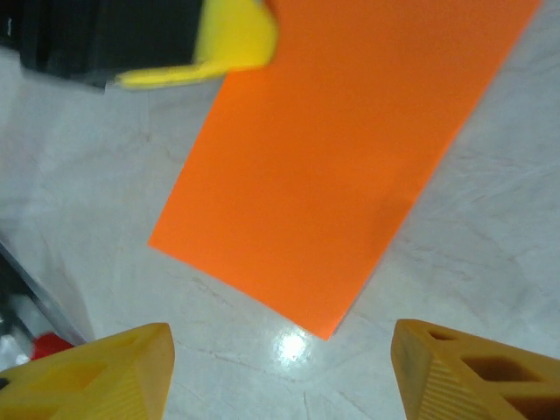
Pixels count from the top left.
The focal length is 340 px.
Q: Checking: how far is the point at (503, 185) from my camera right now, in mm?
A: 133 mm
Q: Which object, the point at (455, 389) or the point at (192, 124), has more distance to the camera?
A: The point at (192, 124)
Q: How far off is the point at (159, 331) from whoever took this picture, in mm?
A: 87 mm
Q: Would you say the point at (458, 249) sits under 200 mm away from the camera?
A: Yes
Q: Which would the camera see as farther away: the point at (467, 227) or the point at (26, 219)?
A: The point at (26, 219)
